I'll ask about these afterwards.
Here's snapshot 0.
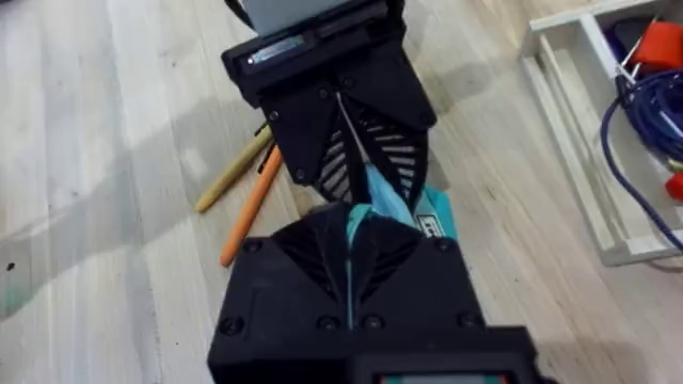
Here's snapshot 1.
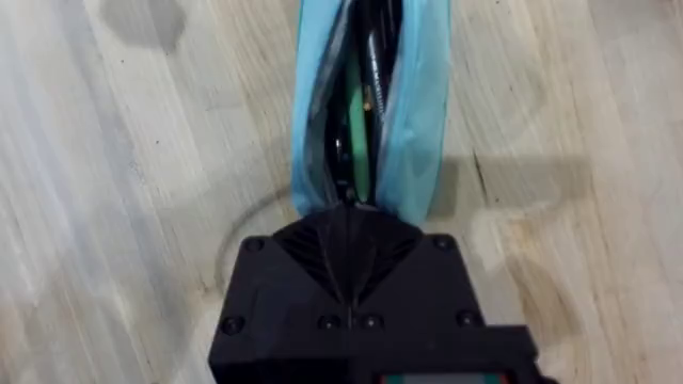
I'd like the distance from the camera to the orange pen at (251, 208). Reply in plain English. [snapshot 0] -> In camera coordinates, the orange pen at (251, 208) has a depth of 32.4 cm.
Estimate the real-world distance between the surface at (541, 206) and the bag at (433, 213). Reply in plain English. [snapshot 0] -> distance from the surface at (541, 206) to the bag at (433, 213) is roughly 9.1 cm
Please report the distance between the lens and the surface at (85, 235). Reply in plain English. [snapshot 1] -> The image puts the surface at (85, 235) at a depth of 29.2 cm.
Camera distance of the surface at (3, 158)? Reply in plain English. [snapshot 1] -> The distance between the lens and the surface at (3, 158) is 29.4 cm.
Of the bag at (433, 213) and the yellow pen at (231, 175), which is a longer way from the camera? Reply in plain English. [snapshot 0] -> Ranking the bag at (433, 213) and the yellow pen at (231, 175) by depth, the farther comes out as the yellow pen.
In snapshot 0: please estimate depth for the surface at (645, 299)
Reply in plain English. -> Measured from the camera, the surface at (645, 299) is 25.5 cm away.
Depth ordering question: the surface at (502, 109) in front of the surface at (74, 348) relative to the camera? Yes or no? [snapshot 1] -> Yes.
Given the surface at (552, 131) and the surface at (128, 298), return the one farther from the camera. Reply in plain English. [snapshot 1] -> Of the surface at (552, 131) and the surface at (128, 298), the camera is farther from the surface at (128, 298).
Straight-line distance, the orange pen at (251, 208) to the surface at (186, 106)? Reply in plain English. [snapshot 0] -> Straight-line distance, the orange pen at (251, 208) to the surface at (186, 106): 14.1 cm.
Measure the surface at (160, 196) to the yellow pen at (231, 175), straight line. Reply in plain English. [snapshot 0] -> The estimated distance from the yellow pen at (231, 175) to the surface at (160, 196) is 7.2 cm.
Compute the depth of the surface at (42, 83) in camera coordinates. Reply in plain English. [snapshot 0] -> The range from the camera to the surface at (42, 83) is 43.8 cm.
